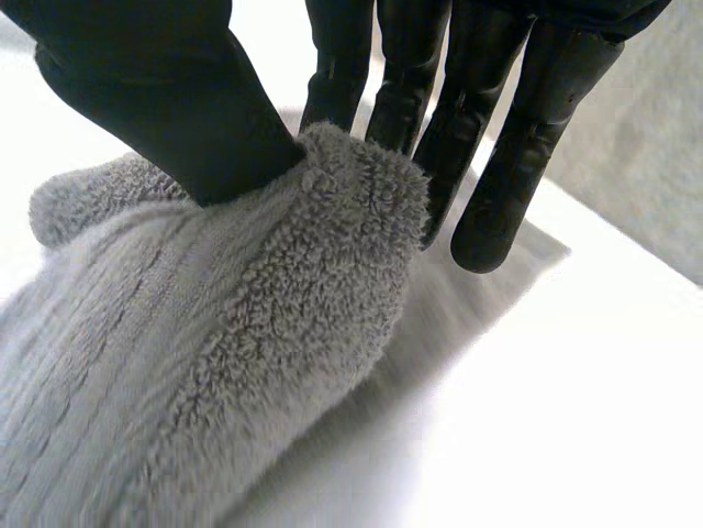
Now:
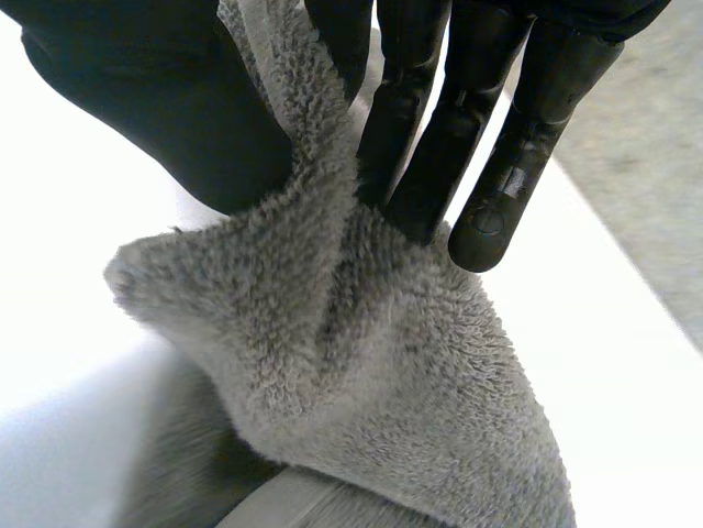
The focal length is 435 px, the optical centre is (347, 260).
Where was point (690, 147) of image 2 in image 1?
out of view
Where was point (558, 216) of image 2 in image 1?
[682, 317]
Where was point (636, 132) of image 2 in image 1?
out of view
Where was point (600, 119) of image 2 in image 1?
[690, 199]
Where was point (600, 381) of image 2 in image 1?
out of view
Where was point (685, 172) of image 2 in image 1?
out of view
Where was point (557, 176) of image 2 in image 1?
[660, 269]
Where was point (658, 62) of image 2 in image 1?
out of view
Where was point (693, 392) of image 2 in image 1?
out of view
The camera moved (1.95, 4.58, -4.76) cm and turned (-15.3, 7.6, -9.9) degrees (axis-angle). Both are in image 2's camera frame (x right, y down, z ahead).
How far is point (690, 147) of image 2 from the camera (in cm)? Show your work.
Same point in image 1: out of view, so can't triangulate
Depth ≈ 56.0 cm
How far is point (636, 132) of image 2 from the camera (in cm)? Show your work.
Same point in image 1: out of view, so can't triangulate
Depth ≈ 59.6 cm
